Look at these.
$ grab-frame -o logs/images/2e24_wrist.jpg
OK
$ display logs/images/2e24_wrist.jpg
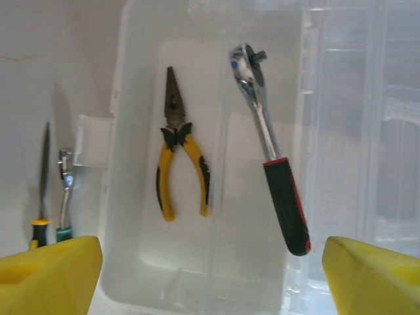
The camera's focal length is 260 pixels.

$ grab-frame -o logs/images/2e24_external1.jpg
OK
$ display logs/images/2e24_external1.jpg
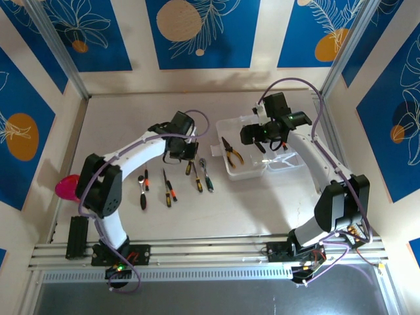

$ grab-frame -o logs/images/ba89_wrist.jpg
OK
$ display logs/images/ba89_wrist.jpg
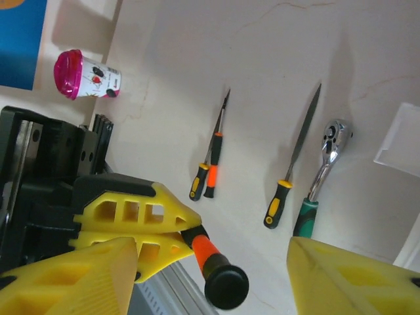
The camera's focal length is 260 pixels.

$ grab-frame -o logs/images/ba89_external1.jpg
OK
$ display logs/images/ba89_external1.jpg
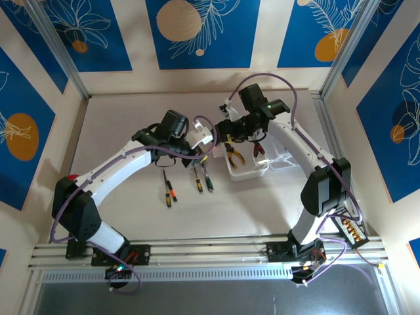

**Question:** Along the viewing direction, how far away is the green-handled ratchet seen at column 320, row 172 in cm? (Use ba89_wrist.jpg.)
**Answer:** 26.8

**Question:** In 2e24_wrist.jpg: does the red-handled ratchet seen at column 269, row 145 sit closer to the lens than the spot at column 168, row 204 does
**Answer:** yes

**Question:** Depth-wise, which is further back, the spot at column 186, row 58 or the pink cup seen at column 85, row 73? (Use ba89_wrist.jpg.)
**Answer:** pink cup seen at column 85, row 73

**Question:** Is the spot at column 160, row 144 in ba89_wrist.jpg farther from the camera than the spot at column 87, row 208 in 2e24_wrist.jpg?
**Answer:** yes

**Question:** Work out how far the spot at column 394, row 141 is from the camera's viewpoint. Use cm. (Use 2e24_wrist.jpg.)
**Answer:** 23.9

